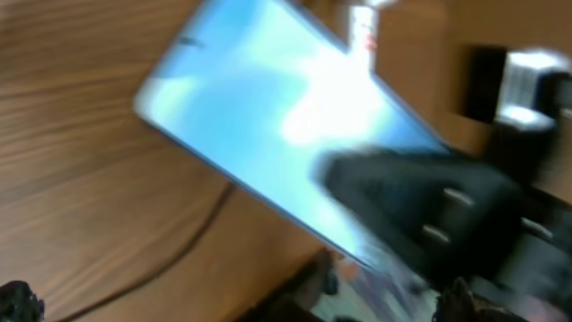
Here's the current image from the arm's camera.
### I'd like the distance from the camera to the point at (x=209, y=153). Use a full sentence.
Looking through the camera, the point at (x=209, y=153) is about 18.0 cm away.

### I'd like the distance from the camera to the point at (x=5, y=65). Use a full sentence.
Looking through the camera, the point at (x=5, y=65) is about 25.8 cm away.

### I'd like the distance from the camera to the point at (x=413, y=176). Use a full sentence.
Looking through the camera, the point at (x=413, y=176) is about 20.5 cm away.

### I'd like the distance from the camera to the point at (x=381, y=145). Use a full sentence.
Looking through the camera, the point at (x=381, y=145) is about 20.7 cm away.

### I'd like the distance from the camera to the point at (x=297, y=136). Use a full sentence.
Looking through the camera, the point at (x=297, y=136) is about 19.0 cm away.

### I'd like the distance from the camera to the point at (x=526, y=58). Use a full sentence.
Looking through the camera, the point at (x=526, y=58) is about 21.3 cm away.

